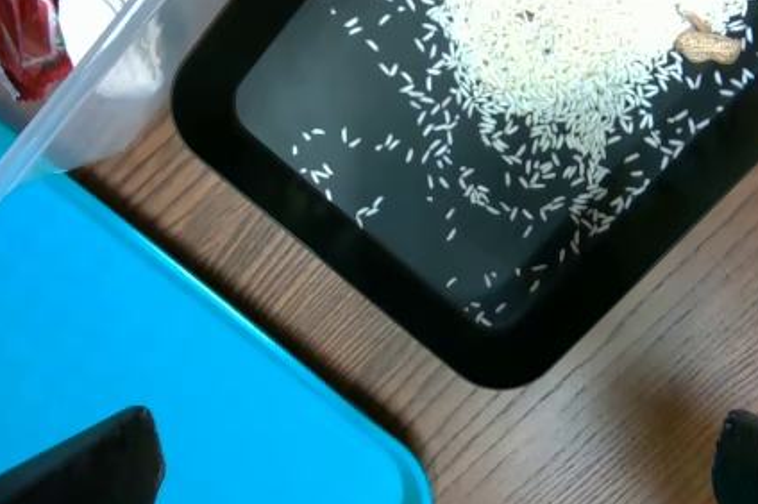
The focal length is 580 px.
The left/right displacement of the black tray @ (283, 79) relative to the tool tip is 67 mm to the left.
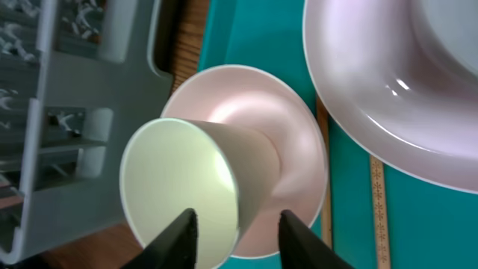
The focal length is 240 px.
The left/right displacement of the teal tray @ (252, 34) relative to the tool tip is 11 mm to the right.
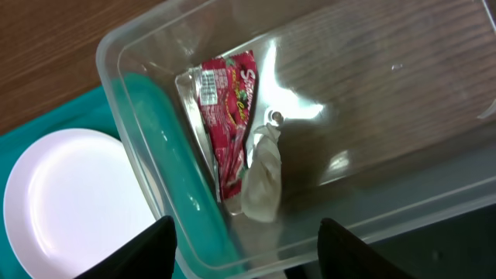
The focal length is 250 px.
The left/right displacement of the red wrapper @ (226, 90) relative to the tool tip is 19 mm to the left.
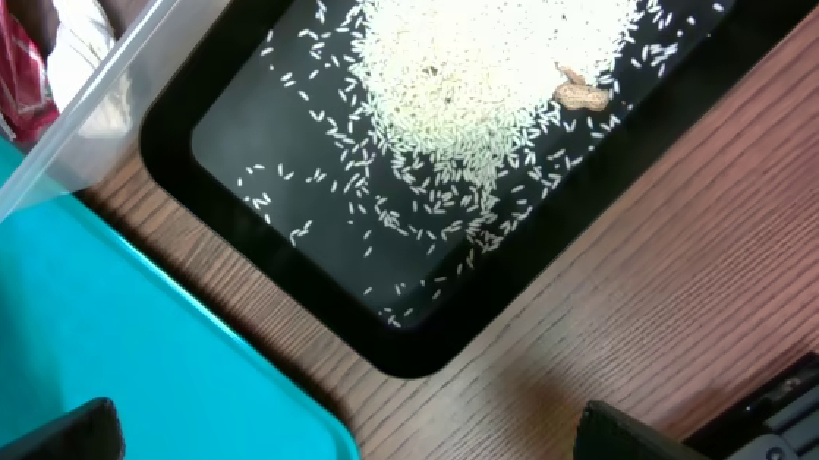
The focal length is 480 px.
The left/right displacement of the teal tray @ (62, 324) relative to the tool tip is 167 mm to the left.
